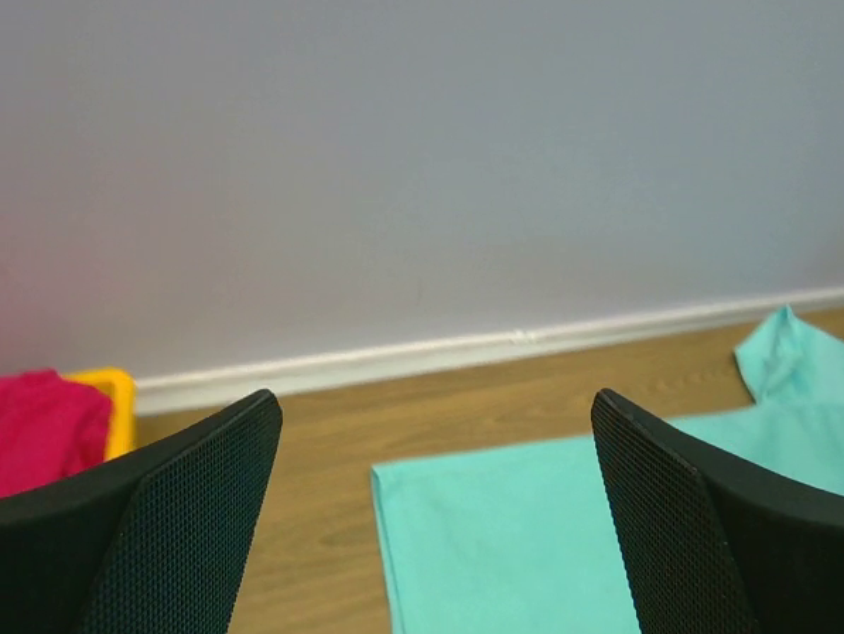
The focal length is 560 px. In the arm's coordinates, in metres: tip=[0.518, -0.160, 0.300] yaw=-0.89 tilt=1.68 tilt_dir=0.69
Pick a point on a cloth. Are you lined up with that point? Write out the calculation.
Cloth: at (54, 419)
Going straight down, the gripper lands: below the picture
Error right in the picture ≈ -0.239 m
Error up in the picture ≈ 0.128 m
Picture right, in the arm's axes = (cos(yaw), sin(yaw)) = (cos(-0.89), sin(-0.89)) = (0.629, -0.777)
Picture up, in the arm's axes = (-sin(yaw), cos(yaw)) = (0.777, 0.629)
Move = error right * picture right + error up * picture up = -0.239 * (0.629, -0.777) + 0.128 * (0.777, 0.629) = (-0.051, 0.266) m
Target = tip + move = (0.518, -0.160) + (-0.051, 0.266) = (0.467, 0.106) m
Length of the move = sqrt((-0.051)^2 + 0.266^2) = 0.271 m
Lined up (within 0.02 m)? 0.271 >= 0.02, so no
